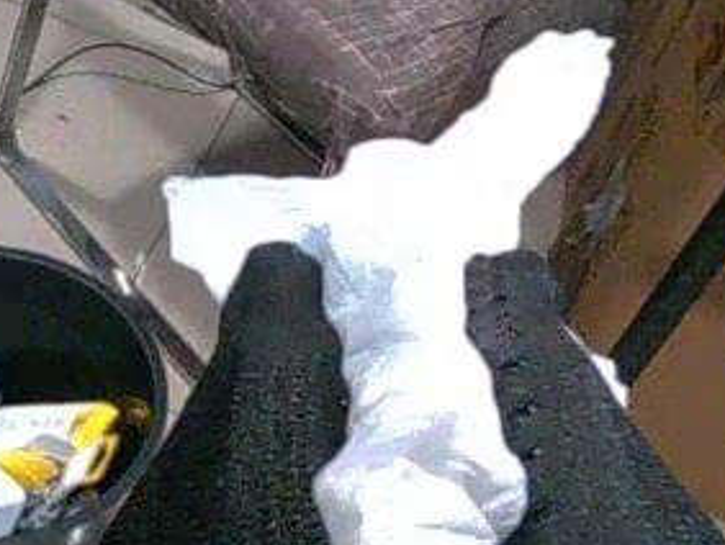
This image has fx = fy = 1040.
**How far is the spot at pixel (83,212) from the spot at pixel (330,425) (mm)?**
Measured point to point, the spot at pixel (83,212) and the spot at pixel (330,425) are 1124 mm apart.

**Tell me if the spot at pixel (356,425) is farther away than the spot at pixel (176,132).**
no

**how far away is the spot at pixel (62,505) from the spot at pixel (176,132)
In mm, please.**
The spot at pixel (62,505) lies at a distance from the spot at pixel (176,132) of about 638 mm.

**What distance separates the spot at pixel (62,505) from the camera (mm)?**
Measured from the camera, the spot at pixel (62,505) is 724 mm away.

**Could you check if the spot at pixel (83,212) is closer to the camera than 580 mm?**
no

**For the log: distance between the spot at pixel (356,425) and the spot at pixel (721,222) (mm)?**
distance from the spot at pixel (356,425) to the spot at pixel (721,222) is roughly 681 mm

